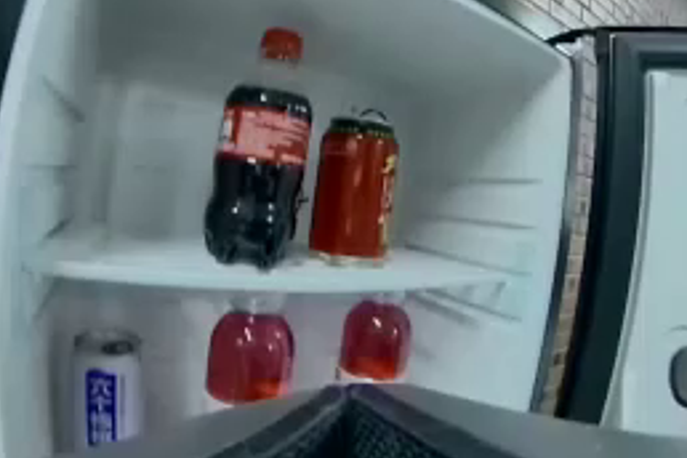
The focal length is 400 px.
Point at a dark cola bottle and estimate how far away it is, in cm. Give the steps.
Position in the image: (259, 182)
Edges: (218, 138), (307, 155)
Size in the image = sqrt((307 - 218)^2 + (155 - 138)^2) = 91 px
Real size: about 5.8 cm
Depth = focal length * real size / size in the image = 400 * 5.8 / 91 = 25.5 cm
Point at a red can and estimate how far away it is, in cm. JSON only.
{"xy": [350, 190], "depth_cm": 31.2}
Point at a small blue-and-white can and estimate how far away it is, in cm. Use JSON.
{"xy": [105, 387], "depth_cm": 23.0}
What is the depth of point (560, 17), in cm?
107.8
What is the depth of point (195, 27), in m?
0.335
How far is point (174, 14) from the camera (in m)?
0.312
